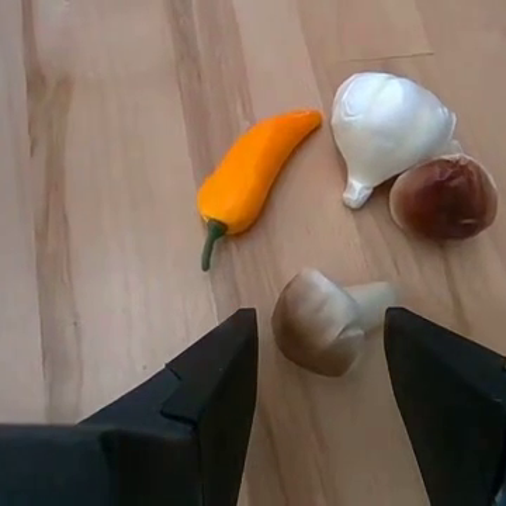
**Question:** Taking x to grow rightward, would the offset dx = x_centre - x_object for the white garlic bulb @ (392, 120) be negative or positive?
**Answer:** Negative

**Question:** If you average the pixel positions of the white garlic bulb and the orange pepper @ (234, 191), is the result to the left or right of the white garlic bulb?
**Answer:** Left

